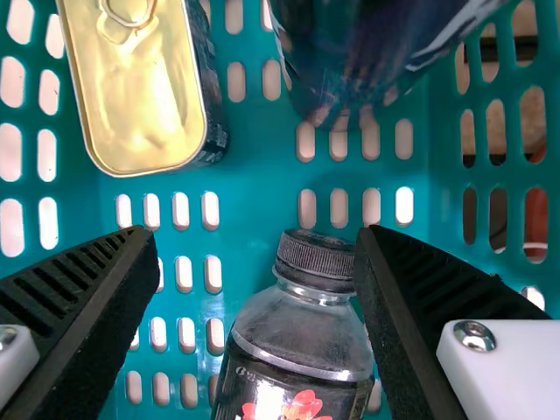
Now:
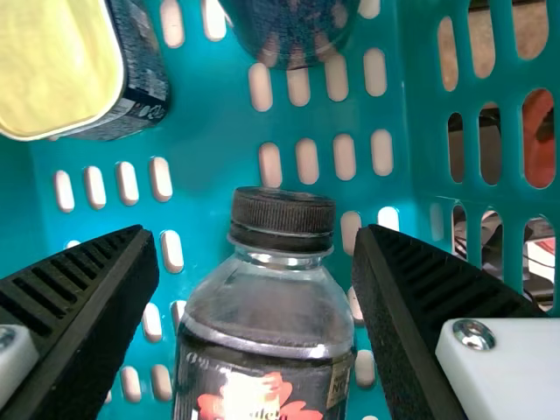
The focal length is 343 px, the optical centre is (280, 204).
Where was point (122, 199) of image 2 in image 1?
[174, 224]
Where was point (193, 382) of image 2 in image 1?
[238, 392]
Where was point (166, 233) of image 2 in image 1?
[209, 257]
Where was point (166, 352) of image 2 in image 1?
[196, 362]
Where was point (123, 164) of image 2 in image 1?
[179, 194]
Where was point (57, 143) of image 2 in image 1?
hidden
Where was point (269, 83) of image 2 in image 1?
[313, 140]
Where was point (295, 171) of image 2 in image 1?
[328, 215]
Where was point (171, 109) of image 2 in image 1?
[228, 154]
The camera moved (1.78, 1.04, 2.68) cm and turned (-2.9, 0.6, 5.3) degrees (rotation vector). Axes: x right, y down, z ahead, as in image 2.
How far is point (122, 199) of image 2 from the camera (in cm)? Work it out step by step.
In image 1: (174, 224)
Lens distortion: small
With the camera's turn undone = (174, 224) rotated by (2.9, -0.6, -5.3) degrees = (172, 217)
Shift in x = 172 − 122 = 50 px
Pixels from centre = 172 − 280 = -108 px
Depth = (focal length × move right − pixels from centre × move ahead) ÷ shift = (343 × 1.78 − (-108) × 2.68) ÷ 50 = (610.54 − (-289.44)) ÷ 50 = 899.98 ÷ 50 = 18.0 cm
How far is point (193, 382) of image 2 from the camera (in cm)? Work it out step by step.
In image 1: (238, 392)
Lens distortion: small
With the camera's turn undone = (238, 392) rotated by (2.9, -0.6, -5.3) degrees = (252, 373)
Shift in x = 252 − 193 = 59 px
Pixels from centre = 252 − 280 = -28 px
Depth = (focal length × move right − pixels from centre × move ahead) ÷ shift = (343 × 1.78 − (-28) × 2.68) ÷ 59 = (610.54 − (-75.04)) ÷ 59 = 685.58 ÷ 59 = 11.6 cm
